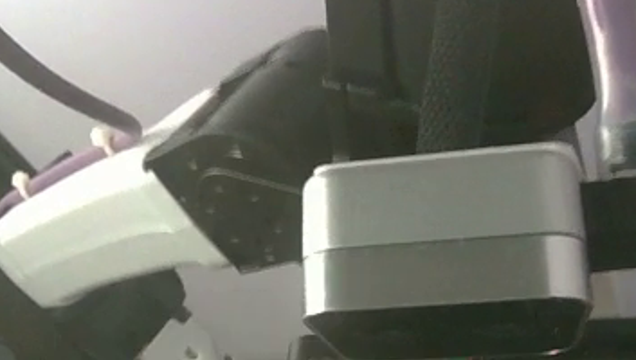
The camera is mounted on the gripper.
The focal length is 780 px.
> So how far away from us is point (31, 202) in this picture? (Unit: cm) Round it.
It's roughly 38 cm from the lens.
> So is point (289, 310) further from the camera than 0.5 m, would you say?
Yes.
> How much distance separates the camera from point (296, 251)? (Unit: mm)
It's roughly 260 mm from the lens.
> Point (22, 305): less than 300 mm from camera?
No.
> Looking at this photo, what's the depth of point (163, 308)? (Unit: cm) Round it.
It's roughly 46 cm from the lens.
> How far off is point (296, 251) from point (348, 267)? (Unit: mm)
It's about 148 mm.
